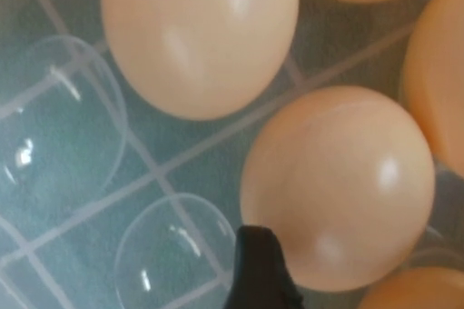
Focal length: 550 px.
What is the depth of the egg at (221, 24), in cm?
11.7
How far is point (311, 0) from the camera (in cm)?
14.6
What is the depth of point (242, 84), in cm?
11.6
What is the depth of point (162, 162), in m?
0.162
